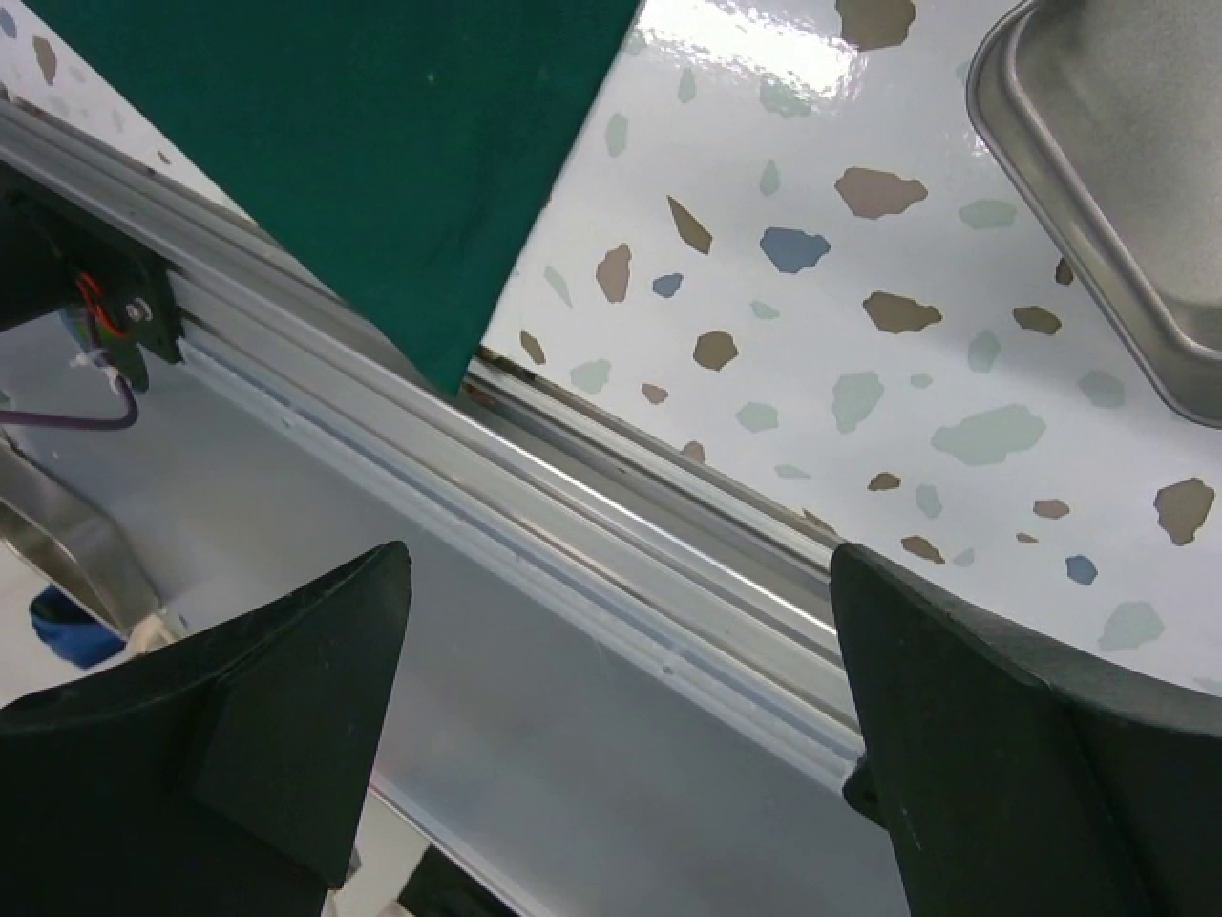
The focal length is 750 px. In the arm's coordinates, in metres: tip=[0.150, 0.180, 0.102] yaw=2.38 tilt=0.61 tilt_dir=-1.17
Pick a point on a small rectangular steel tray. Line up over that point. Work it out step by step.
Small rectangular steel tray: at (1093, 94)
Spot straight below the gripper: (805, 360)
Gap right in the image ≈ 0.050 m
Gap up in the image ≈ 0.075 m
Image right, in the arm's axes = (cos(yaw), sin(yaw)) = (cos(2.38), sin(2.38)) = (-0.724, 0.690)
Image up, in the arm's axes = (-sin(yaw), cos(yaw)) = (-0.690, -0.724)
Move = gap right × image right + gap up × image up = 0.050 × (-0.724, 0.690) + 0.075 × (-0.690, -0.724) = (-0.088, -0.020) m
Goal = tip + move = (0.150, 0.180) + (-0.088, -0.020) = (0.062, 0.160) m
Distance to move = √((-0.088)² + (-0.020)²) = 0.090 m
Lined up to begin with (within 0.02 m)? 0.090 ≥ 0.02, so no
